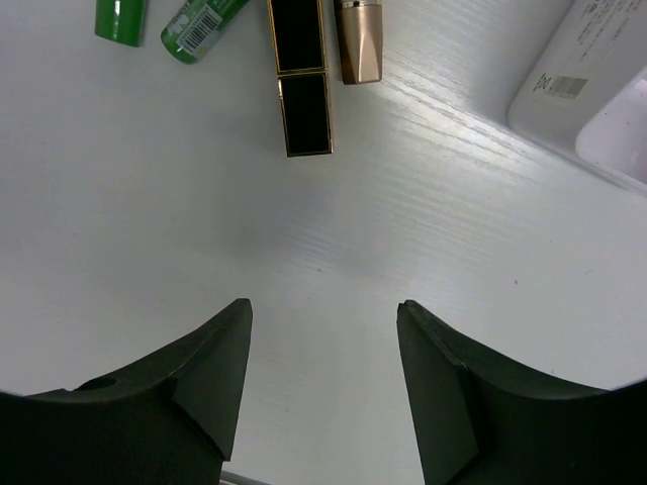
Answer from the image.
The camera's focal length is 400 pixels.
Prompt: In comparison with the white three-compartment box at x=580, y=105, is the green tube at x=200, y=20 positioned left or right in the photo? Answer in JSON.
Response: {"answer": "left"}

Prompt: Along the gripper's pointing axis, does a displacement of 20 cm bring the fingertips beyond the plane level with the green tube at x=200, y=20? Answer in JSON.
Response: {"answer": true}

Prompt: In the image, does the green tube at x=200, y=20 appear up or down from the white three-compartment box at x=580, y=105? Answer in JSON.
Response: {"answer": "up"}

Prompt: If the camera-carrying gripper advances 2 cm, do the fingertips travel past the point even with the white three-compartment box at x=580, y=105? Answer in JSON.
Response: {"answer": false}

